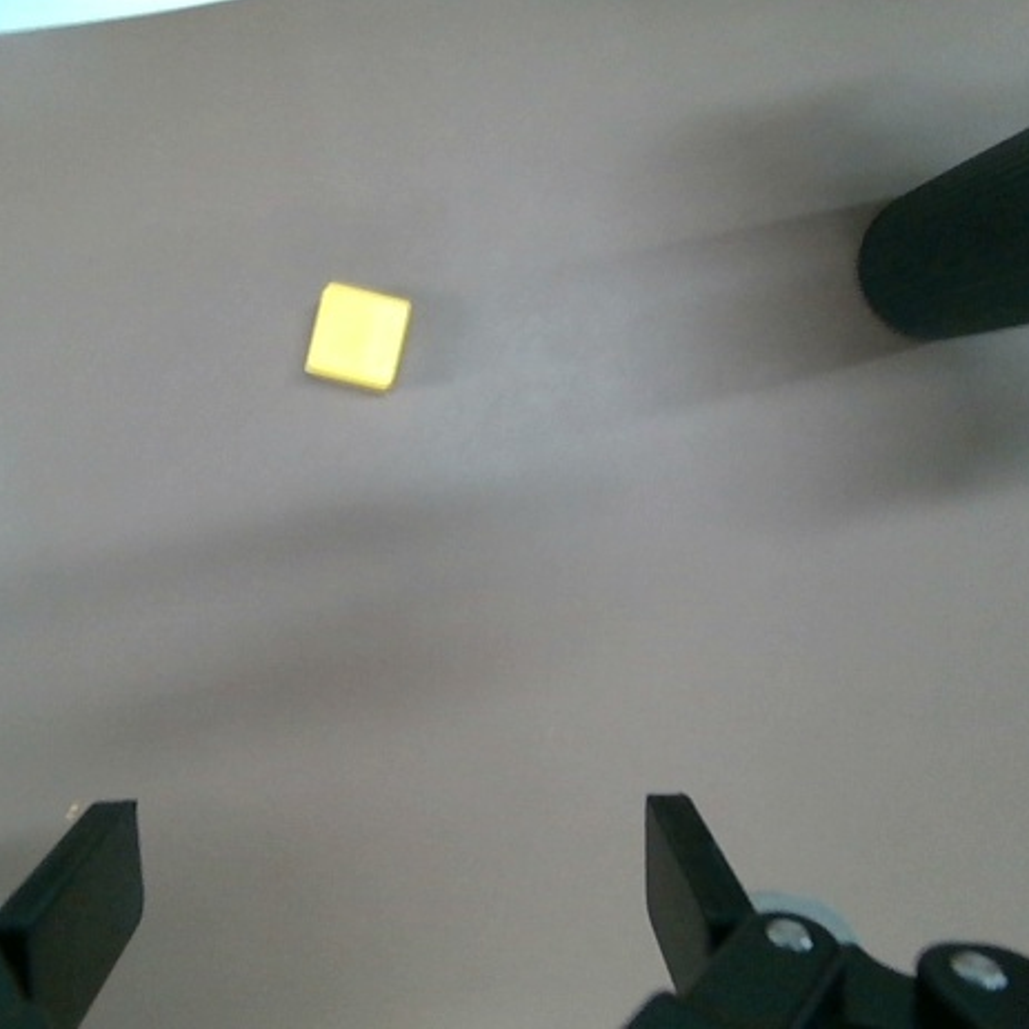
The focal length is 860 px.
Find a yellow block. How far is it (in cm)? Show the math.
Position in the image: (358, 338)
Endpoints: (347, 384), (369, 293)
Span in the image = sqrt((369 - 347)^2 + (384 - 293)^2) = 94 px
Real span ≈ 5.4 cm
Depth = focal length * real span / span in the image = 860 * 5.4 / 94 = 49.4 cm
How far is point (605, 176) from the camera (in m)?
0.539
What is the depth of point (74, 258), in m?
0.533
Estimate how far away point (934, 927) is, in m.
0.572
